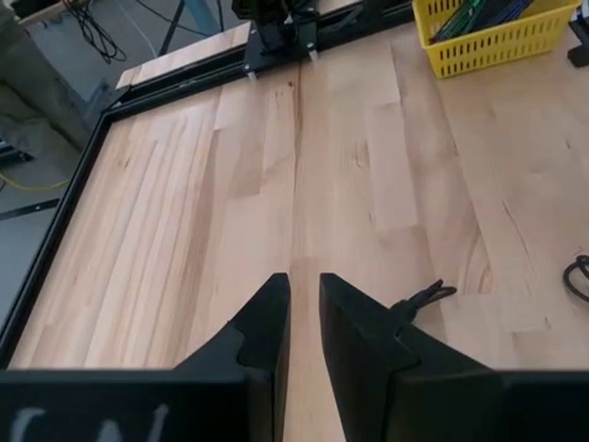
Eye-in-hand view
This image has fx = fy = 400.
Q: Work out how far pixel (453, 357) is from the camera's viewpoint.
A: 6.4cm.
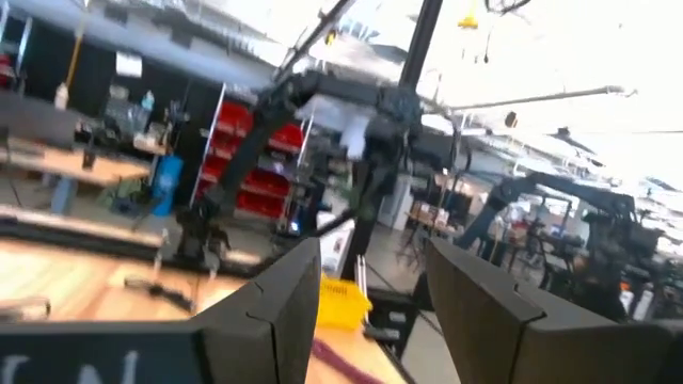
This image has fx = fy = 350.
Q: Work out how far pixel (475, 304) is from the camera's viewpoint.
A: 7.5cm.
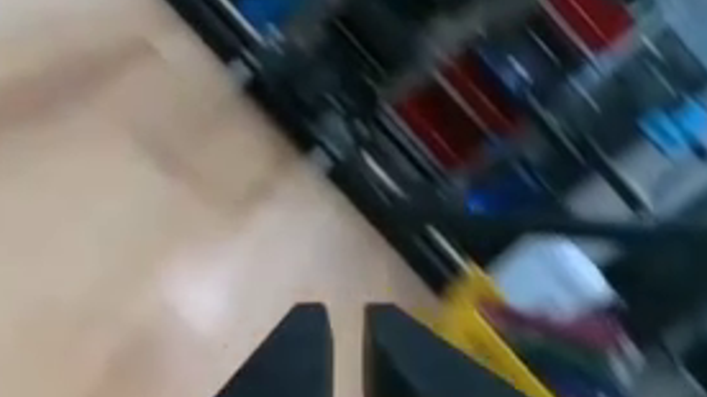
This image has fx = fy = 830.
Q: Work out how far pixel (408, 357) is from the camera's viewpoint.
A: 8.9cm.
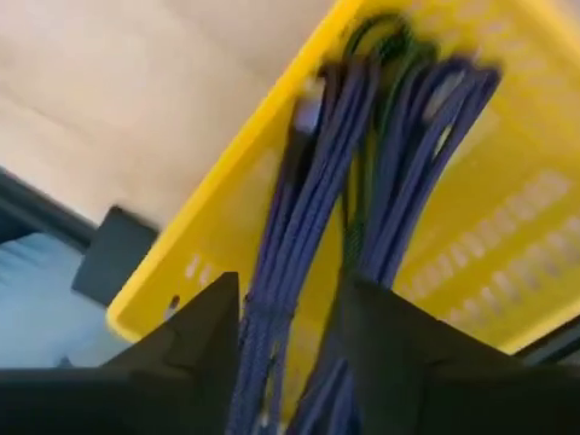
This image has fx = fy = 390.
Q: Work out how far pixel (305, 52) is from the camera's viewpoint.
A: 9.3cm.
